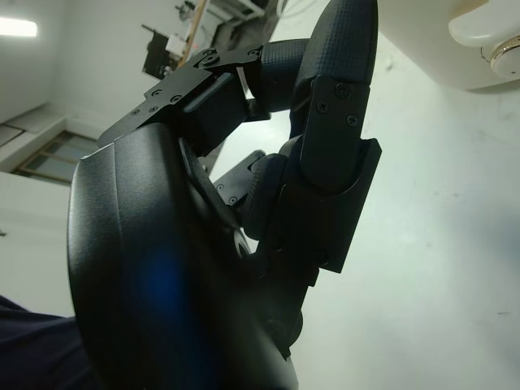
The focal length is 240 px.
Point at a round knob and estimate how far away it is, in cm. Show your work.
Pixel: (506, 56)
Edge pixels: (505, 41), (505, 77)
Size in the image = 77 − 41 = 36 px
Physical size ≈ 1.6 cm
Distance from the camera = focal length × physical size / size in the image = 240 × 1.6 / 36 = 10.7 cm
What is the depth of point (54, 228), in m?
2.087
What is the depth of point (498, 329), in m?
0.112
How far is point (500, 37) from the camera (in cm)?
10.0
